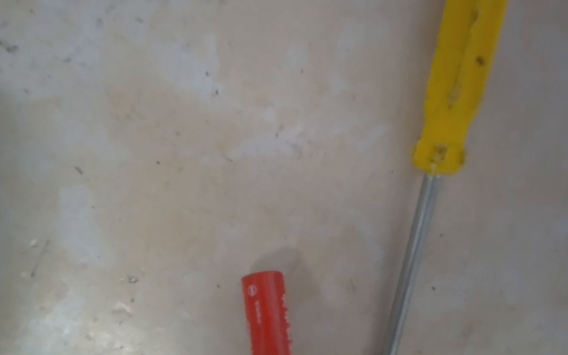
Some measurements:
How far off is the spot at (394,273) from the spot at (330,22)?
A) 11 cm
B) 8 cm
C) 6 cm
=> B
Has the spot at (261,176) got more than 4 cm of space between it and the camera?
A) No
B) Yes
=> B
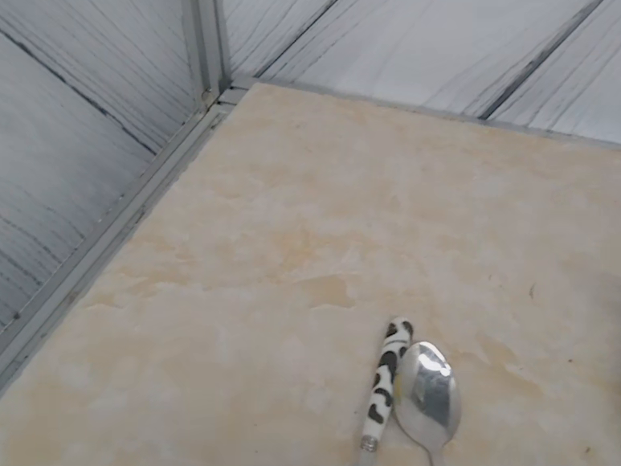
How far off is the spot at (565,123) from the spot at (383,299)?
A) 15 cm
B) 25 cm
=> B
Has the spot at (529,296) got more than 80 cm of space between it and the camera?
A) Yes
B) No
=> B
